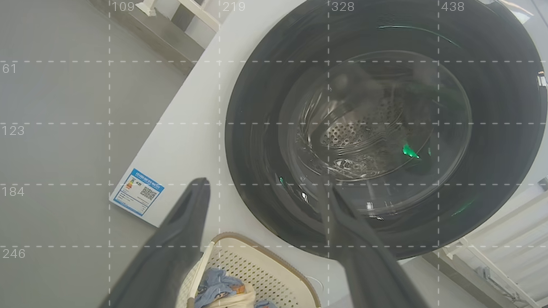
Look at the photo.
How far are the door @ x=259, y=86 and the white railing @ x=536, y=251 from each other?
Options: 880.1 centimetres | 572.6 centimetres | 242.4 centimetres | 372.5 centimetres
242.4 centimetres
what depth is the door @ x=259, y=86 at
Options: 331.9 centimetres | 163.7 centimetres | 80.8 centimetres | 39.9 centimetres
39.9 centimetres
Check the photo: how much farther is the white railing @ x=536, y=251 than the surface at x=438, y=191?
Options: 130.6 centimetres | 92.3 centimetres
130.6 centimetres
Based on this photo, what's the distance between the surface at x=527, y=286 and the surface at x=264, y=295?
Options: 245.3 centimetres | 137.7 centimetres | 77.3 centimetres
245.3 centimetres
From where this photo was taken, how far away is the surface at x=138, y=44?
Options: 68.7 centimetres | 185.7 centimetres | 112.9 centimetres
112.9 centimetres
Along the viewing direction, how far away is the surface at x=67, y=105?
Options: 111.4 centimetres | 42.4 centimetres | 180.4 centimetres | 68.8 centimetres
68.8 centimetres
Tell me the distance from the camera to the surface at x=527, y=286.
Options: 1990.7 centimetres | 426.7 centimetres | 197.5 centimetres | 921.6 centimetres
197.5 centimetres
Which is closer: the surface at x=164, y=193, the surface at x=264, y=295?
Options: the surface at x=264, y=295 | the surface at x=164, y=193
the surface at x=164, y=193
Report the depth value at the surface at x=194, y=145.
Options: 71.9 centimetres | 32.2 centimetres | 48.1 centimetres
48.1 centimetres
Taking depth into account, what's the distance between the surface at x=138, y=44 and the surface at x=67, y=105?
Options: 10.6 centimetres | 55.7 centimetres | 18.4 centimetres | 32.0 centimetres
55.7 centimetres
